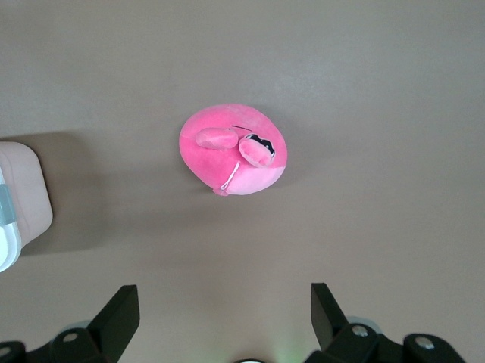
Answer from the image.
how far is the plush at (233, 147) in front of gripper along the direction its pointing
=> 28.5 cm.
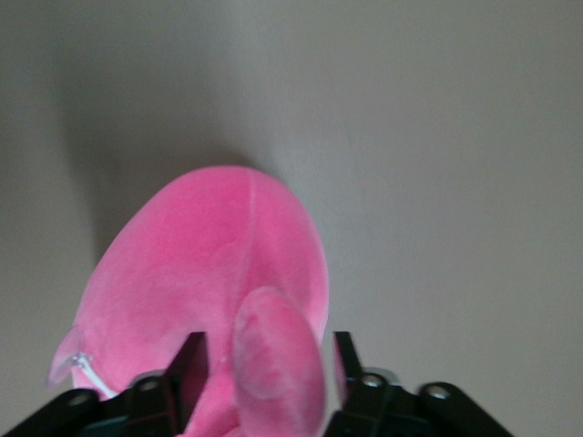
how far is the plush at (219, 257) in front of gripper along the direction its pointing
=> 1.4 cm.
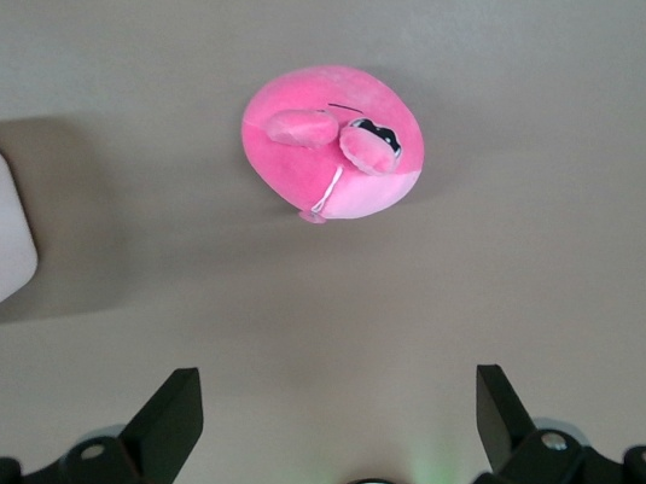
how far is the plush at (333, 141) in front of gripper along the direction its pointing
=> 25.9 cm.
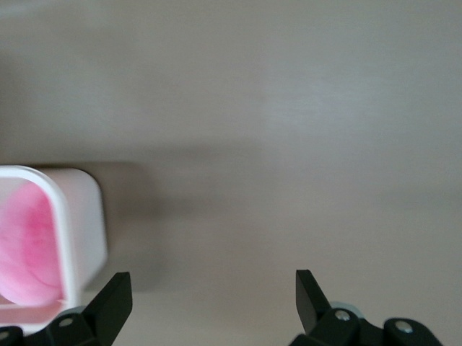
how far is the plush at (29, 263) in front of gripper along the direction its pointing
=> 21.3 cm.
